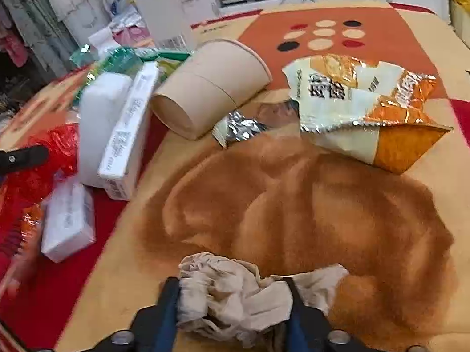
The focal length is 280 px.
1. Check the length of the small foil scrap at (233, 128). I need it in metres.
0.033 metres
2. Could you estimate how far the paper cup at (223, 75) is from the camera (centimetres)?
20.1 centimetres
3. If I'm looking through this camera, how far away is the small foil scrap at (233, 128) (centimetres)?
19.8 centimetres
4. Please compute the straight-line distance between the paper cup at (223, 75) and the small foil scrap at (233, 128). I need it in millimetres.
48 millimetres
